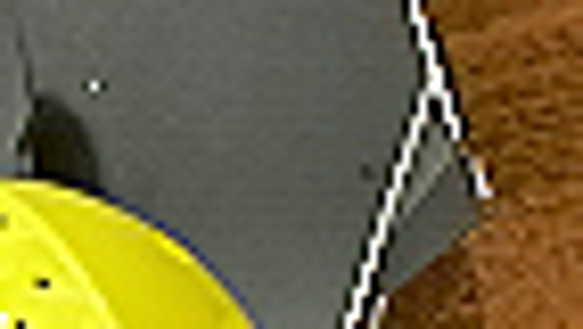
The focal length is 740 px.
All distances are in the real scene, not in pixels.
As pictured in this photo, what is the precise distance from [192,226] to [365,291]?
101mm

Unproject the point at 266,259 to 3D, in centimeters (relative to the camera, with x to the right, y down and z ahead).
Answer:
(-1.4, 5.2, 41.0)

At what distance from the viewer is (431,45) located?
41.8 centimetres

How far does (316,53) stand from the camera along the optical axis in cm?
42.6

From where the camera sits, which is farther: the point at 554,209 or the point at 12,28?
the point at 554,209

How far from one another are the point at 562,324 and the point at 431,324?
12.8cm

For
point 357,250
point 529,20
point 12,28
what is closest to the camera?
point 357,250

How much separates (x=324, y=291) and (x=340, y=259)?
19 millimetres

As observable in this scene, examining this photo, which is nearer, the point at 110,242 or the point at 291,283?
the point at 110,242

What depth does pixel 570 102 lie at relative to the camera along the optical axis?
2.281 ft

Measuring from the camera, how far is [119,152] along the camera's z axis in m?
0.436

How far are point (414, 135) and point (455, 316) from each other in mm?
300

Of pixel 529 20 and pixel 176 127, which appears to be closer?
pixel 176 127

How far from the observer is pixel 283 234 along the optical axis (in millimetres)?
411

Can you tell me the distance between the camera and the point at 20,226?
0.559 ft

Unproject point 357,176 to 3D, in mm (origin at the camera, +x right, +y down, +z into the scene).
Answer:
(33, 7, 410)

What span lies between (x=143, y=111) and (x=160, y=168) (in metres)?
0.037

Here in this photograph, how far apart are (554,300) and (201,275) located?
59.9 cm

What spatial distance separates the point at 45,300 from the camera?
7.04 inches

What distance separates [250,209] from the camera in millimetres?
417

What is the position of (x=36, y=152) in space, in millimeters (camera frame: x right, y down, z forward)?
(-156, -9, 442)

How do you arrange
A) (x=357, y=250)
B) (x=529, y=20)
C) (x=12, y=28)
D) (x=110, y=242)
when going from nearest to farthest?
1. (x=110, y=242)
2. (x=357, y=250)
3. (x=12, y=28)
4. (x=529, y=20)

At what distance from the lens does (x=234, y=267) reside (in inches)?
16.24
